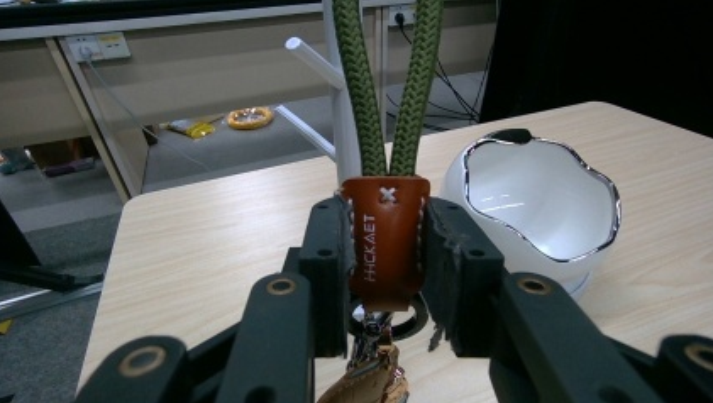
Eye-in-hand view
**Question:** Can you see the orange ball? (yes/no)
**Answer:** No

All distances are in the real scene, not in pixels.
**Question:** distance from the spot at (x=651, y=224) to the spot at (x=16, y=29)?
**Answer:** Roughly 153.5 centimeters

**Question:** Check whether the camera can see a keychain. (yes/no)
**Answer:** Yes

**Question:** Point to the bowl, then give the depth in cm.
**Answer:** (x=539, y=202), 34.3 centimeters

